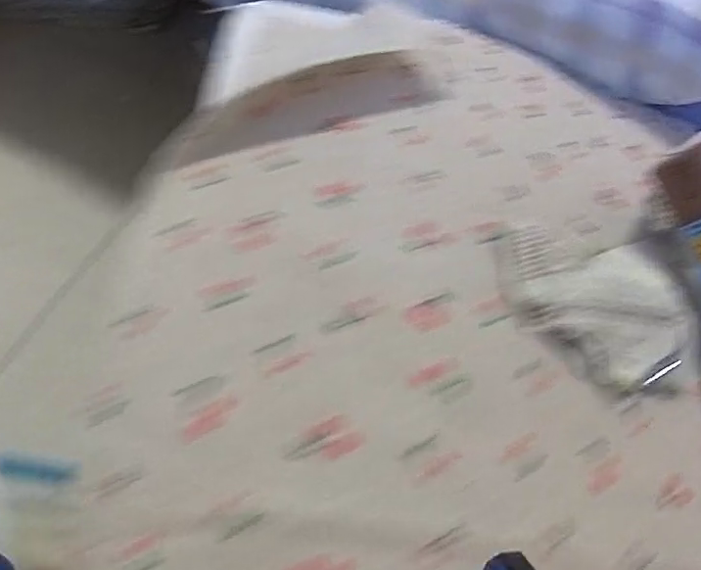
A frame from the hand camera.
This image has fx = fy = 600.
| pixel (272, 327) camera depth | 21.2 centimetres. |
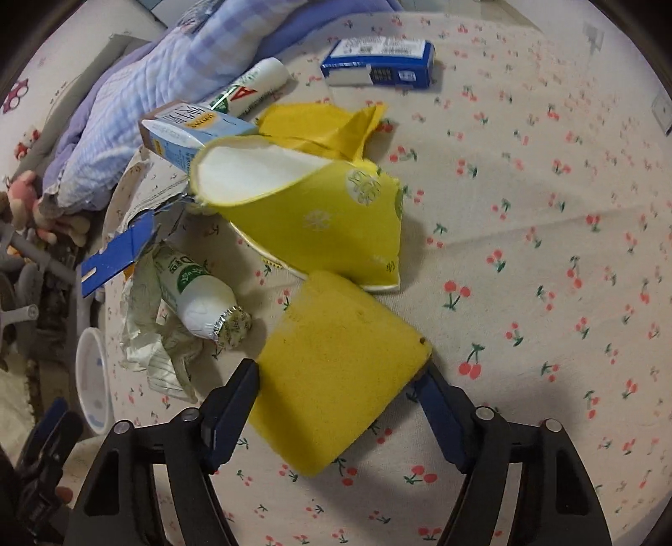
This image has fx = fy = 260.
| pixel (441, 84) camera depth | 15.0 centimetres. |
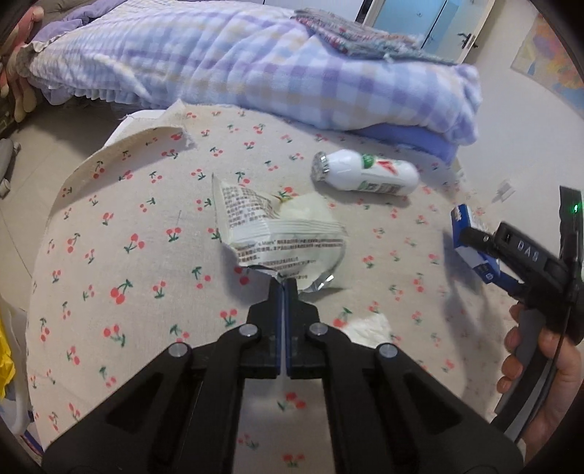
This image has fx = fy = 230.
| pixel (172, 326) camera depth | 11.5 centimetres. |
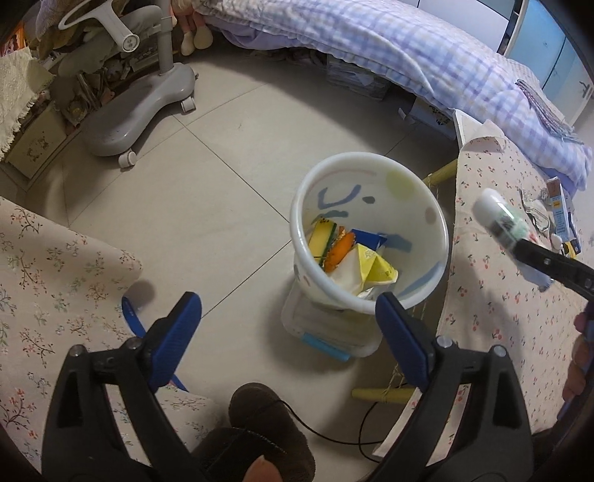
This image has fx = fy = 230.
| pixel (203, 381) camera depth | 40.6 centimetres. |
